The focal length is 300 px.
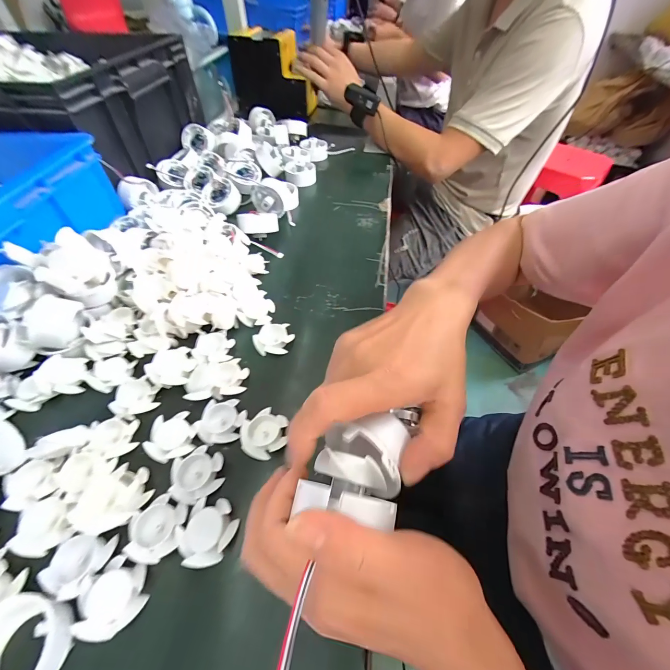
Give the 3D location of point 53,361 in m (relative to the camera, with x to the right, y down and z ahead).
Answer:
(-0.271, 0.026, 0.289)

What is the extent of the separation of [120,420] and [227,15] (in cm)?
97.1

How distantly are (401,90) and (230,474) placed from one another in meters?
1.49

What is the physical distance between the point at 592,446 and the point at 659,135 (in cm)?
262.8

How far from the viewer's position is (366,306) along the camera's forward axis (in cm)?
36.3

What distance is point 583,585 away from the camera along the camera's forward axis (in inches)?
7.27

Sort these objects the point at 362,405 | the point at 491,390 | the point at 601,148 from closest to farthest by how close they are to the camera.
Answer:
the point at 362,405, the point at 491,390, the point at 601,148

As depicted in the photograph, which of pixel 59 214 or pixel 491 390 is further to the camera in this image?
pixel 491 390

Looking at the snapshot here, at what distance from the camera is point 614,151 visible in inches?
71.59

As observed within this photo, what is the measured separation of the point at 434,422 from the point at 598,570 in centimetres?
13.3

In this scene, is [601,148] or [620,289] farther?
[601,148]

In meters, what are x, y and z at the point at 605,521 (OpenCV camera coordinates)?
(0.166, 0.115, 0.185)

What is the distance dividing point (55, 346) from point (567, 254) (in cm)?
47.4

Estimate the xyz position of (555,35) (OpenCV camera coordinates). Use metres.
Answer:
(0.355, -0.481, 0.484)

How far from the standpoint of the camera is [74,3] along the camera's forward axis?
1.18 metres

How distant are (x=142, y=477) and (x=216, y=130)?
63.7 cm

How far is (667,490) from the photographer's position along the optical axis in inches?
6.63

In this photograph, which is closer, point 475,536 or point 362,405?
point 362,405

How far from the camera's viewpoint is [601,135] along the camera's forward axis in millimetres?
1759

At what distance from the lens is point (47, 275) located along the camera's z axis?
285mm

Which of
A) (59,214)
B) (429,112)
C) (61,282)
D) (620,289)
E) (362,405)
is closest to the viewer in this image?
(362,405)

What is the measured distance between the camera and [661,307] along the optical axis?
0.20 meters

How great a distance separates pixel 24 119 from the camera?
1.212 feet
